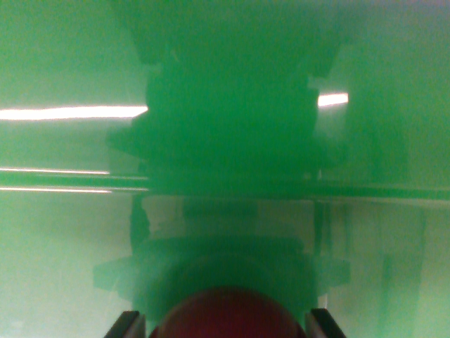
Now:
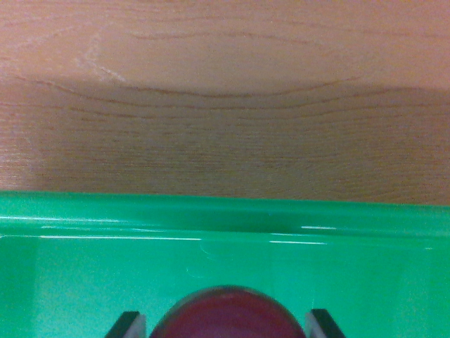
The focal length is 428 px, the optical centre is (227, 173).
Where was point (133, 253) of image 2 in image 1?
[71, 221]
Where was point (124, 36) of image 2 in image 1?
out of view
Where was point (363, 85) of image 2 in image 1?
out of view
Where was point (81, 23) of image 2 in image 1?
out of view
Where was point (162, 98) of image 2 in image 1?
out of view
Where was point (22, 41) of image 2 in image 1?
out of view
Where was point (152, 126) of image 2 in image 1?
out of view
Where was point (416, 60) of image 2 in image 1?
out of view
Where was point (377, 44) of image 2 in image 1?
out of view
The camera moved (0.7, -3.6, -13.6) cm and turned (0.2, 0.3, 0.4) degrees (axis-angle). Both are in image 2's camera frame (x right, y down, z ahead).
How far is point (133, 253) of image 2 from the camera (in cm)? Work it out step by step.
Same point in image 1: (71, 221)
Lens distortion: small
Corrected for the turn = (71, 221) rotated by (-0.2, -0.3, -0.4) degrees = (69, 224)
Shift in x = 69 - 133 = -64 px
Pixels from centre = 69 - 227 = -158 px
Depth = (focal length * move right - pixels from centre * move ahead) / shift = (428 * 0.7 - (-158) * (-13.6)) / (-64) = (299.6 - 2148.8) / (-64) = -1849.2 / (-64) = 28.9 cm
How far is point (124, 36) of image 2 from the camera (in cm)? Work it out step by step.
Same point in image 1: out of view, so can't triangulate
Depth by eye ≈ 29.5 cm
